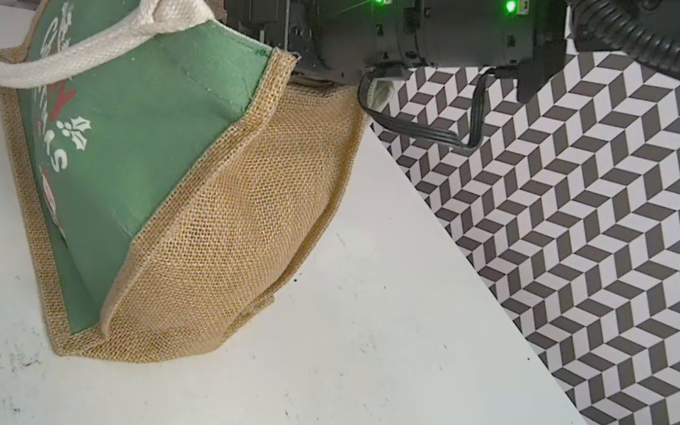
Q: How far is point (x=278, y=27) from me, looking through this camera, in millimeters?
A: 239 mm.
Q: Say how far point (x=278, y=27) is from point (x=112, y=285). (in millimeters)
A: 154 mm.
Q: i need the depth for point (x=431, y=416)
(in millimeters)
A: 504 mm.
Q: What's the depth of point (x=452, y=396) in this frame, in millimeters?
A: 540 mm.
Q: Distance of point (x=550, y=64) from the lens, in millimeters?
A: 224 mm.
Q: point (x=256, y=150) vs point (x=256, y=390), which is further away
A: Point (x=256, y=390).
